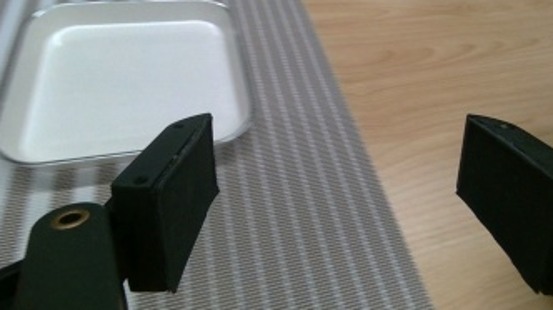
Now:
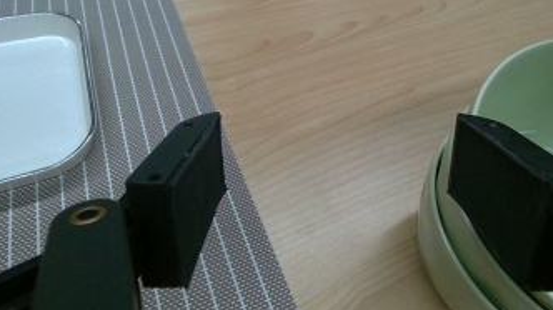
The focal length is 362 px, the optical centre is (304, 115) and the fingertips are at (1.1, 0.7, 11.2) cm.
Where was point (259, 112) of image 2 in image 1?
[388, 119]
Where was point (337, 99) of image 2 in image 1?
[460, 117]
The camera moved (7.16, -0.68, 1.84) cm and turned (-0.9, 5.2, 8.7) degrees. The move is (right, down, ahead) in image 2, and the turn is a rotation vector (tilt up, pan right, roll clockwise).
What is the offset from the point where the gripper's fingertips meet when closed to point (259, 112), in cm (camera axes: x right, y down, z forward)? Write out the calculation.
Match in image 1: (388, 119)
Lens distortion: small
With the camera's turn undone = (388, 119) rotated by (0.9, -5.2, -8.7) degrees = (353, 103)
Disparity in x = 353 - 259 = 94 px
Pixels from centre = 353 - 304 = 49 px
Depth = (focal length · move right - pixels from centre · move ahead) / disparity = (362 · 7.16 - 49 · 1.84) / 94 = (2591.92 - 90.16) / 94 = 2501.76 / 94 = 26.6 cm
Right of the camera = (x - centre x) · depth / focal length = (259 - 304) · 26.6 / 362 = -3.3 cm
Down from the camera = (y - centre y) · depth / focal length = (112 - 115) · 26.6 / 362 = -0.2 cm
From the fingertips = (right, down, depth) - fingertips = (-3.3, -0.2, 26.6) - (1.1, 0.7, 11.2) = (-4.4, -0.9, 15.4) cm
Between the fingers? no
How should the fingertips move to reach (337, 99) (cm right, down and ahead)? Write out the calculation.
Match in image 1: (460, 117)
Lens distortion: small
With the camera's turn undone = (460, 117) rotated by (0.9, -5.2, -8.7) degrees = (421, 91)
Disparity in x = 421 - 337 = 84 px
Pixels from centre = 421 - 304 = 117 px
Depth = (focal length · move right - pixels from centre · move ahead) / disparity = (362 · 7.16 - 117 · 1.84) / 84 = (2591.92 - 215.28) / 84 = 2376.64 / 84 = 28.3 cm
Right of the camera = (x - centre x) · depth / focal length = (337 - 304) · 28.3 / 362 = 2.6 cm
Down from the camera = (y - centre y) · depth / focal length = (99 - 115) · 28.3 / 362 = -1.3 cm
From the fingertips = (right, down, depth) - fingertips = (2.6, -1.3, 28.3) - (1.1, 0.7, 11.2) = (1.5, -2.0, 17.1) cm
Between the fingers? no
